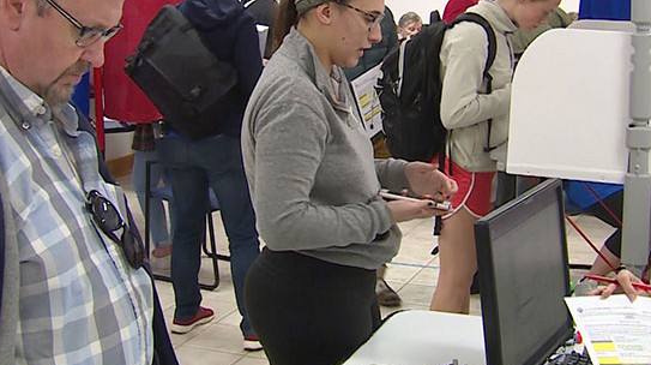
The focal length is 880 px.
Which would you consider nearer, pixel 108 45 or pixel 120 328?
pixel 120 328

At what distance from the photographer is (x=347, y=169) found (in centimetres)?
182

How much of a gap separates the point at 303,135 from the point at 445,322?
23.3 inches

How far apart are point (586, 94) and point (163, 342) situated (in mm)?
1353

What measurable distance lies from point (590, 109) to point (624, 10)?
2176 millimetres

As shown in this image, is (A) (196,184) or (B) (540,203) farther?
(A) (196,184)

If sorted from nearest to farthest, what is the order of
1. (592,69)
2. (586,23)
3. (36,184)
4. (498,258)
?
(36,184) → (498,258) → (592,69) → (586,23)

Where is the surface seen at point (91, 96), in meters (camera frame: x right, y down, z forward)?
(-1.37, -0.50, 5.16)

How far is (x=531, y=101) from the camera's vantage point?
93.8 inches

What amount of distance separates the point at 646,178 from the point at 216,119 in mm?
1695

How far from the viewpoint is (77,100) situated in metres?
4.40

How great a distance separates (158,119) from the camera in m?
4.79

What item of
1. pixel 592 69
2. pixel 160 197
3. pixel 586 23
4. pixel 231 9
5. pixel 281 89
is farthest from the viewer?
pixel 160 197

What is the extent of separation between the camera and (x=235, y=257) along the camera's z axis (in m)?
3.47

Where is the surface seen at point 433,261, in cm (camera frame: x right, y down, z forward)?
(59, 43, 487)

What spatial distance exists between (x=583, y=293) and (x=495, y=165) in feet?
3.93

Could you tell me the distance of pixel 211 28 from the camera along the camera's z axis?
3282 mm

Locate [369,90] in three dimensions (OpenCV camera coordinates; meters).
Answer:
(0.21, -0.43, 4.14)

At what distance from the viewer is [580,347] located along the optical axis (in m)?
1.84

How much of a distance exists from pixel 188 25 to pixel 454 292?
1382mm

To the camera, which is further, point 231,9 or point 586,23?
point 231,9

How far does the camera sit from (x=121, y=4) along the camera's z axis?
48.8 inches

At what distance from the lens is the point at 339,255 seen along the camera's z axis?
1841mm
